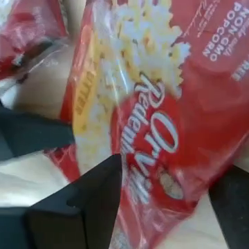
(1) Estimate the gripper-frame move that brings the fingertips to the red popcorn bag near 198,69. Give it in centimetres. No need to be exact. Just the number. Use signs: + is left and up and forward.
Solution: -1, +5, -2
